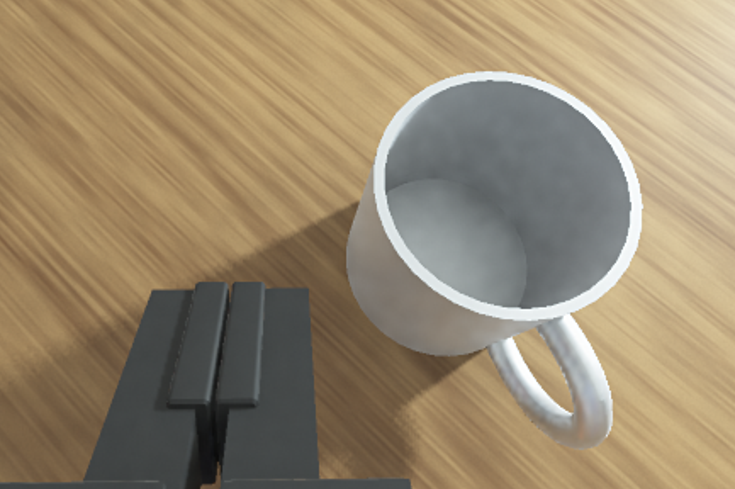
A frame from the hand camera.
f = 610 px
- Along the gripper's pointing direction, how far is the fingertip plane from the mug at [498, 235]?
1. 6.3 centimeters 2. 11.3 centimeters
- 2
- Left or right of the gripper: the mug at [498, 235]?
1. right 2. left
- 1
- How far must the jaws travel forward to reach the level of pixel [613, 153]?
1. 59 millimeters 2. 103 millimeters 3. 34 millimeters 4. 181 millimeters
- 1
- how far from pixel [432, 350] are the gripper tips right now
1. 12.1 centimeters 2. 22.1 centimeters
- 1
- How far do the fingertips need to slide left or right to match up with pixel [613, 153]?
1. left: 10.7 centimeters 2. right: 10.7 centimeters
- 2
